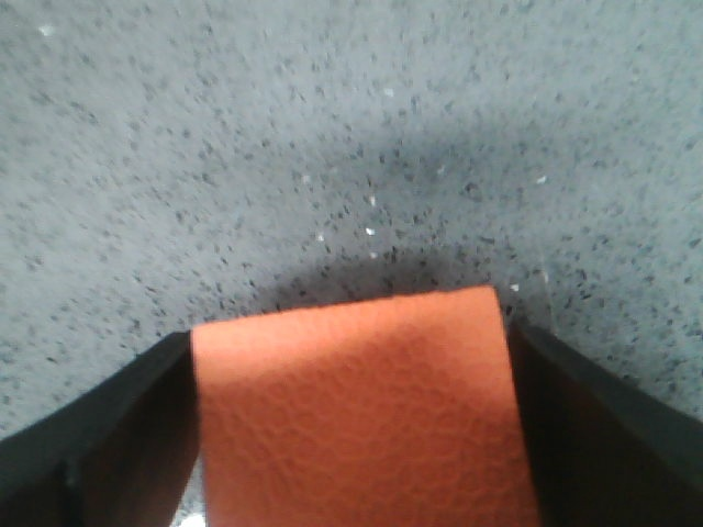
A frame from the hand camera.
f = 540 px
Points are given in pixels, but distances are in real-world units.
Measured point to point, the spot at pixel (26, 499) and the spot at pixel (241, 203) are 0.117 m apart.
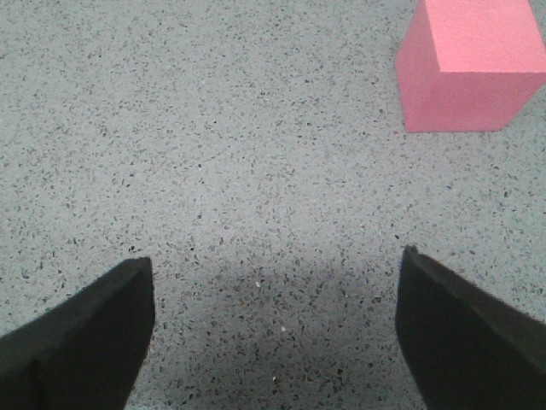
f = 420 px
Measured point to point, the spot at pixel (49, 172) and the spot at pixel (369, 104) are 0.202 m apart.
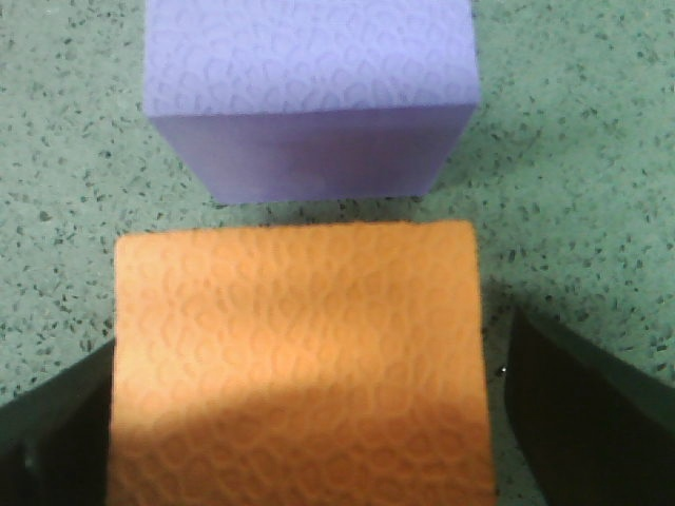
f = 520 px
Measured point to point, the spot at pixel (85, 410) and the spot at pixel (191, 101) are 0.053 m apart.
